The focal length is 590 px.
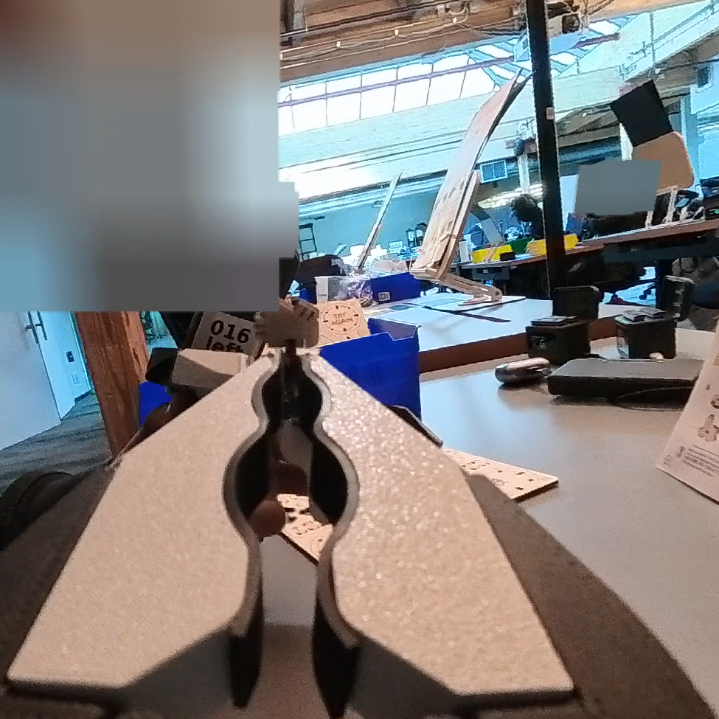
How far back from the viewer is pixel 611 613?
7.4cm

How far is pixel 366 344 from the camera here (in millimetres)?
586

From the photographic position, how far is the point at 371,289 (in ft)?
7.365

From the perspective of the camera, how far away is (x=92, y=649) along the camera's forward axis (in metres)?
0.062

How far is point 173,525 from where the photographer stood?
0.080m

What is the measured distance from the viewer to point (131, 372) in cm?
199.8

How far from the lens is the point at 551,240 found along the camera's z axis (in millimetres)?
1777

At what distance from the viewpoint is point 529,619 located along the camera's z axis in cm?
7.2

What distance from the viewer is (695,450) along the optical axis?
39.8 cm
